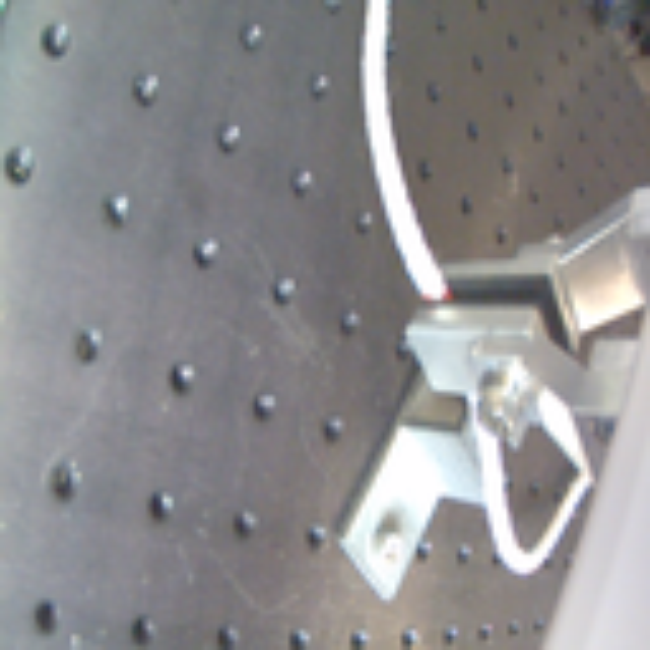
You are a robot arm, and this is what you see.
Which is nearer to us in this shot, pixel (22, 307) or pixel (368, 535)?
pixel (22, 307)

What is the depth value of pixel (611, 185)? Roughly is fine. Write numbers in words.
twenty-nine centimetres

Tell me the distance between the camera and pixel (93, 601). Roughly is fine. Write numbers in words.
eleven centimetres

Is it pixel (347, 256) or pixel (474, 109) that's farther from the camera?
pixel (474, 109)

What's the length of the vector from pixel (611, 185) to pixel (474, 109)? Roughly is fine. Write numbers in words.
fourteen centimetres

